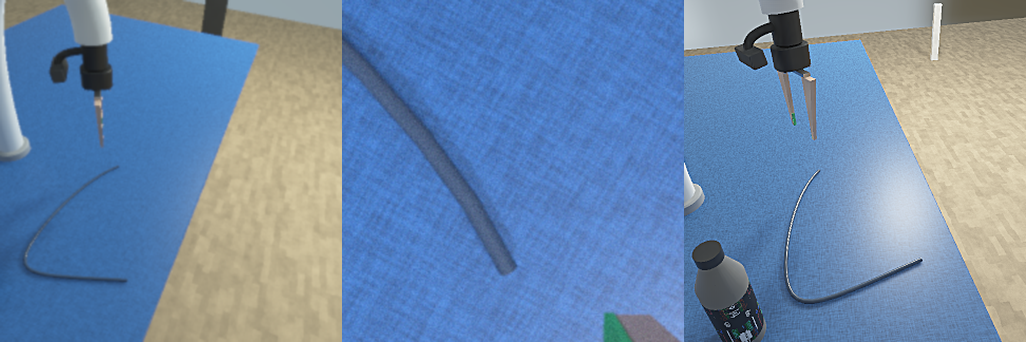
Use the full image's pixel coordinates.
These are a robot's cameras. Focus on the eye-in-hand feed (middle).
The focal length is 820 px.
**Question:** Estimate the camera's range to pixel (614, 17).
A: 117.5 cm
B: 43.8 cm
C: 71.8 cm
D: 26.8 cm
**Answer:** D

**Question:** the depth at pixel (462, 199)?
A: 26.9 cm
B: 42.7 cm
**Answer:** A

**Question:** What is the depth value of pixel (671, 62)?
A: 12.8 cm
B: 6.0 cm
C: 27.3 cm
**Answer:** C

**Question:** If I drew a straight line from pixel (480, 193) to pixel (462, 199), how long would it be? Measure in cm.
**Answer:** 0.9 cm.

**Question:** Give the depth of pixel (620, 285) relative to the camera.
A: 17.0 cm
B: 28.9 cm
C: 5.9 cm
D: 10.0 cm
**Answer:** B

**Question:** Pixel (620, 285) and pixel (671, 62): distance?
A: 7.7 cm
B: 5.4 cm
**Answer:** A

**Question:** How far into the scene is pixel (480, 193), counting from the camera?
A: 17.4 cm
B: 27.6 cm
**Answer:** B

